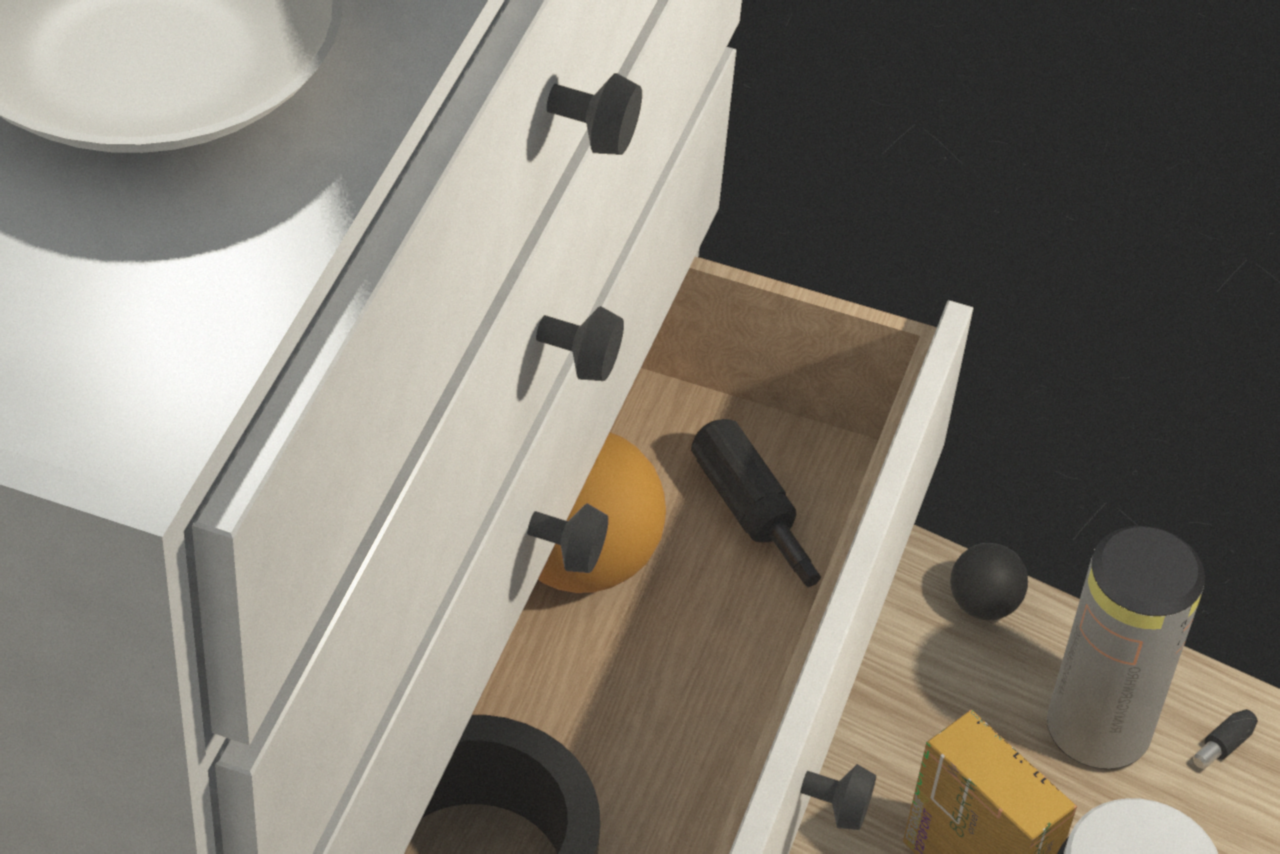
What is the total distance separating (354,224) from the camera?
81.7cm

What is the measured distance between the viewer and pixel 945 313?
1.293m

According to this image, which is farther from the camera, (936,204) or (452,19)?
(936,204)

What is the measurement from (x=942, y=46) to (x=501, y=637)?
194.9 cm

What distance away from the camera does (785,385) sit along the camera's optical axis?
136.4 centimetres

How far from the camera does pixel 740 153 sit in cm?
285.0

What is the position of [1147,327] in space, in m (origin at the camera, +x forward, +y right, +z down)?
(2.724, 0.489, -0.096)

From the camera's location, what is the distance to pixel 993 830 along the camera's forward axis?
1.295m

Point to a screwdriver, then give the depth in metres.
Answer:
(751, 491), 1.309 metres

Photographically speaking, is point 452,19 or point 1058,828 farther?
point 1058,828

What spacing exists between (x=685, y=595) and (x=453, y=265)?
438mm

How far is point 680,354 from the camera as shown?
1.374 metres

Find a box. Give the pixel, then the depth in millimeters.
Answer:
[983,797], 1288 millimeters

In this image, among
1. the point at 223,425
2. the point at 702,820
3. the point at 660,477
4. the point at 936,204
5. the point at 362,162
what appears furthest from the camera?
the point at 936,204

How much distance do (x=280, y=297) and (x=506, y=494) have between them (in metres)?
0.279

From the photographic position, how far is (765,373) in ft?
4.471

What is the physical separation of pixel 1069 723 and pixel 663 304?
1.034 feet

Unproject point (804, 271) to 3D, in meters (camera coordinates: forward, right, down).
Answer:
(2.747, 0.160, -0.151)

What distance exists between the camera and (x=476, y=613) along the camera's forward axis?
1.068 meters
